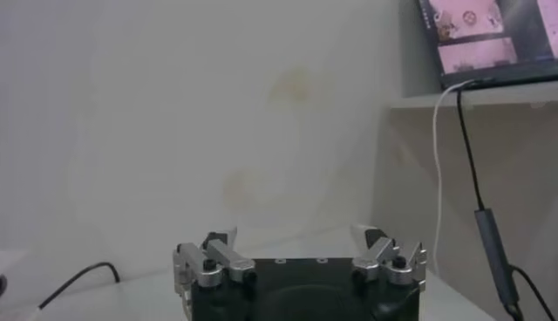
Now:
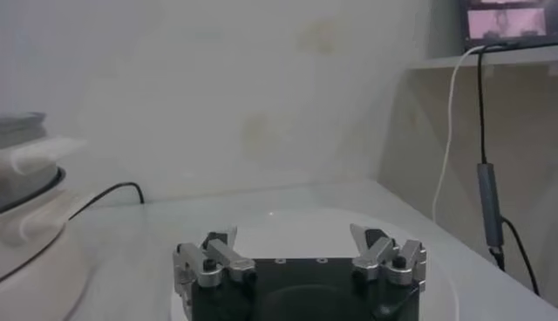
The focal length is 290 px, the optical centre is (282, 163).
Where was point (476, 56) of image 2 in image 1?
[455, 95]
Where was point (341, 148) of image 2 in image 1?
[329, 197]
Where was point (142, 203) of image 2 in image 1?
[117, 282]
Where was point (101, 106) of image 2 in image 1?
[66, 183]
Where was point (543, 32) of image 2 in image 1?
[515, 60]
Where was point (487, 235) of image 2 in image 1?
[501, 293]
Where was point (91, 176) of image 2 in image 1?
[57, 260]
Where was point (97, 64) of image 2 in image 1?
[58, 140]
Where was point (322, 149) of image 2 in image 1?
[309, 200]
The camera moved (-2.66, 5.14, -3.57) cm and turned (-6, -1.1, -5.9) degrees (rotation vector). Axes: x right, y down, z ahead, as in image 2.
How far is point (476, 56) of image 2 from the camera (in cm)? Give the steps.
Match in image 1: (455, 95)
Lens distortion: small
With the camera's turn undone = (455, 95) rotated by (6, 1.1, 5.9) degrees = (476, 81)
Parallax in y = 81 − 56 = 25 px
Pixels from centre = 81 − 163 = -82 px
Depth = (focal length × move down − pixels from centre × move ahead) ÷ parallax = (290 × 5.14 − (-82) × (-3.57)) ÷ 25 = (1490.6 − 292.74) ÷ 25 = 1197.86 ÷ 25 = 47.9 cm
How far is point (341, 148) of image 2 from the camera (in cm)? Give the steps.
Match in image 1: (329, 197)
Lens distortion: small
With the camera's turn undone = (329, 197) rotated by (6, 1.1, 5.9) degrees = (332, 171)
Parallax in y = 171 − 148 = 23 px
Pixels from centre = 171 − 163 = 8 px
Depth = (focal length × move down − pixels from centre × move ahead) ÷ parallax = (290 × 5.14 − 8 × (-3.57)) ÷ 23 = (1490.6 − (-28.56)) ÷ 23 = 1519.16 ÷ 23 = 66.1 cm
